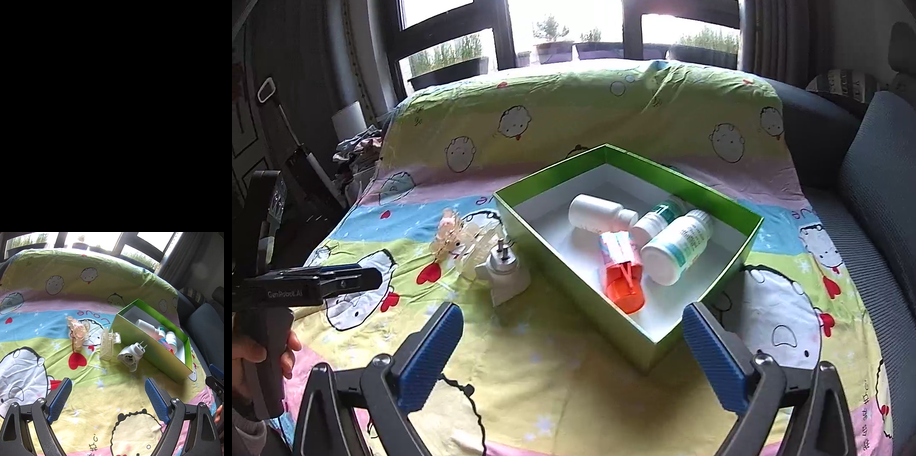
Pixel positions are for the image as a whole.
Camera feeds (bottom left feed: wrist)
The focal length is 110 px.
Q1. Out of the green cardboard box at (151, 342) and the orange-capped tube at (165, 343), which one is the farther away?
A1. the orange-capped tube

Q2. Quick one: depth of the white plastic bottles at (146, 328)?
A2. approx. 33.8 cm

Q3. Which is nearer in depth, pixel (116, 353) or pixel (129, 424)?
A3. pixel (129, 424)

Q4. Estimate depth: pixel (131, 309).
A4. approx. 40.3 cm

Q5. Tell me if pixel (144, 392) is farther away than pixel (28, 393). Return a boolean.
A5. true

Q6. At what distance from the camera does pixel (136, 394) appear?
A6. approx. 21.5 cm

